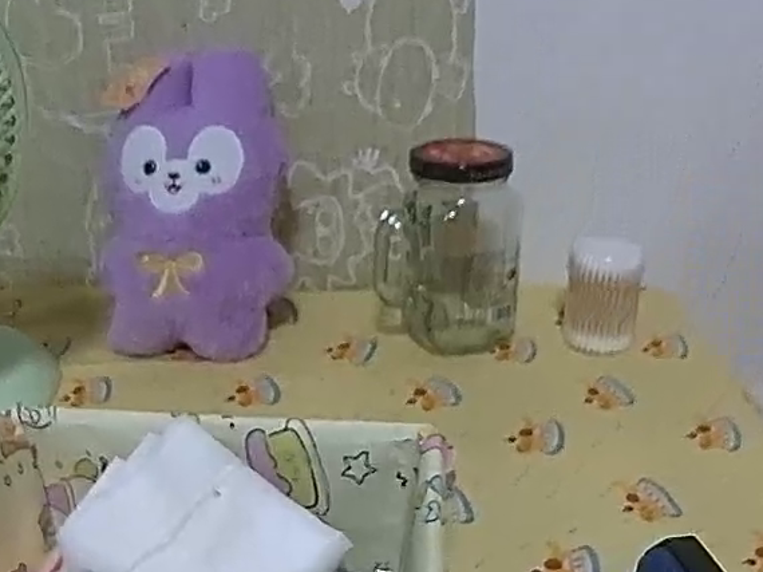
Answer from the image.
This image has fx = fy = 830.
Is the plush narrow enough relative to a 5.3 cm gripper opening? Answer yes or no. -> No.
Which direction must the plush be moved, horizontally, to be centred in the photograph? -> Right.
